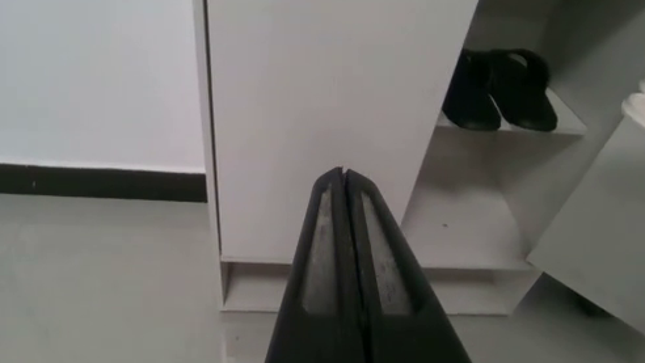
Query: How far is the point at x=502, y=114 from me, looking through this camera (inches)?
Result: 22.4 inches
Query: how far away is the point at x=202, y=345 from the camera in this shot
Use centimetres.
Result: 61.5 centimetres
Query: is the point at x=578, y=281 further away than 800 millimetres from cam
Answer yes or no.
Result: No
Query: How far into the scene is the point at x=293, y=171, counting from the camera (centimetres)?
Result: 46.6 centimetres
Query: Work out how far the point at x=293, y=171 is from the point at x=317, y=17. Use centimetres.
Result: 16.4 centimetres
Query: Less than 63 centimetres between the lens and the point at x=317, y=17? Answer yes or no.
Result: Yes
